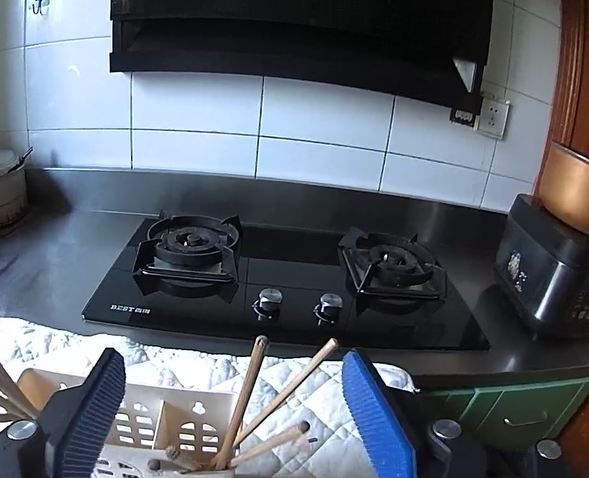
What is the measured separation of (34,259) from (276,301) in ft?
1.764

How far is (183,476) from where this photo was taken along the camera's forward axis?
25.3 cm

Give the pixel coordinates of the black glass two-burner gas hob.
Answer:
[295,275]

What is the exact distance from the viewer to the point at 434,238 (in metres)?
1.047

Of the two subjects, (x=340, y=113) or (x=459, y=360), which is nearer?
(x=459, y=360)

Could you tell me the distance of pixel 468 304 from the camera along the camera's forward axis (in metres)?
0.778

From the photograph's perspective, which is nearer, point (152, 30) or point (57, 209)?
point (152, 30)

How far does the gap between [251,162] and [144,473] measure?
815mm

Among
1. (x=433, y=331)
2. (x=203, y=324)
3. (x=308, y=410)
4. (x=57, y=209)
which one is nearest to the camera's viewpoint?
(x=308, y=410)

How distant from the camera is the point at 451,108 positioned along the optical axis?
2.809 feet

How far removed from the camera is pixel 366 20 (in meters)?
0.746

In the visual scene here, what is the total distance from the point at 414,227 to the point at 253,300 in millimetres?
548

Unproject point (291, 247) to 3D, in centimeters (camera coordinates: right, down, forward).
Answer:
(-0.7, 2.0, 90.5)

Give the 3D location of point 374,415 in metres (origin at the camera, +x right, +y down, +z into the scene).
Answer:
(0.023, 0.047, 0.094)

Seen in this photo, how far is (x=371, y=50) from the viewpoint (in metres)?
0.798

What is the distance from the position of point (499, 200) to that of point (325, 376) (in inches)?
33.09

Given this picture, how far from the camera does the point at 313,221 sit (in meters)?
1.013

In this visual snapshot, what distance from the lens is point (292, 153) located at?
96.2 cm
